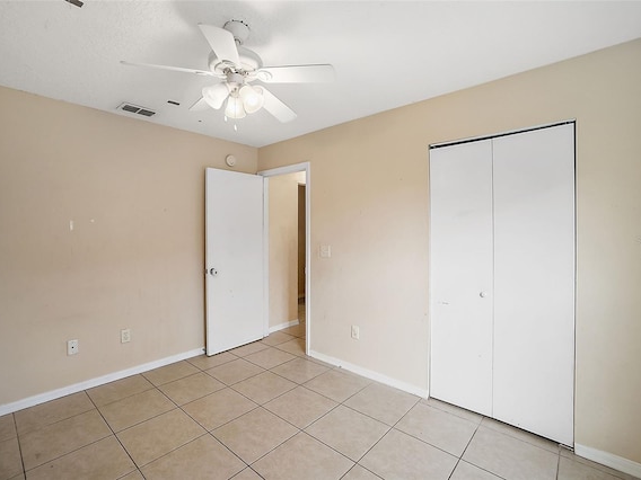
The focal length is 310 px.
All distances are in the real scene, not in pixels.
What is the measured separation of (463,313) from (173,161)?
3004mm

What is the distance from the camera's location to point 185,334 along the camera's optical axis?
3215 millimetres

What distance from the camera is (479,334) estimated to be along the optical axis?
2.26m

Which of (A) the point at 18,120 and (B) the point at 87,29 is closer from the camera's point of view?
(B) the point at 87,29

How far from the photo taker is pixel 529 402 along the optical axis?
2.05 m

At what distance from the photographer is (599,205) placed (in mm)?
1810

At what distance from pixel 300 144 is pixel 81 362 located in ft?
9.34

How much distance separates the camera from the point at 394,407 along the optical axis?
2.36 m

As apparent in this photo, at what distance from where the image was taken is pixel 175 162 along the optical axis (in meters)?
3.12

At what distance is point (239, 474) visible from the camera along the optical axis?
66.3 inches

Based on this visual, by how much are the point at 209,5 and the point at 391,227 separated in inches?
76.4

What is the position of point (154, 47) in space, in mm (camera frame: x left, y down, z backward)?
(953, -1100, -1742)

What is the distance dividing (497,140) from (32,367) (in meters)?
3.82

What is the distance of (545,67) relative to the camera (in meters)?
1.97

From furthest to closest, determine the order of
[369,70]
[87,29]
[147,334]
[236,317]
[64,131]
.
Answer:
[236,317]
[147,334]
[64,131]
[369,70]
[87,29]

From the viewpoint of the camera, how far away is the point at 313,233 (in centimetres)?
326

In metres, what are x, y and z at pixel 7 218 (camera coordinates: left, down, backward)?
(2.28, -0.16, -2.19)

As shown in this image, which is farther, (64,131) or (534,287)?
(64,131)

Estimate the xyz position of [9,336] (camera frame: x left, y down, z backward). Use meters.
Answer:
(2.28, 0.71, -2.21)

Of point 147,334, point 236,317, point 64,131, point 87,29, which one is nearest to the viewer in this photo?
point 87,29

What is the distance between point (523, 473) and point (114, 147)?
377cm

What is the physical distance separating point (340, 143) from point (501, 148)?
1.40 m
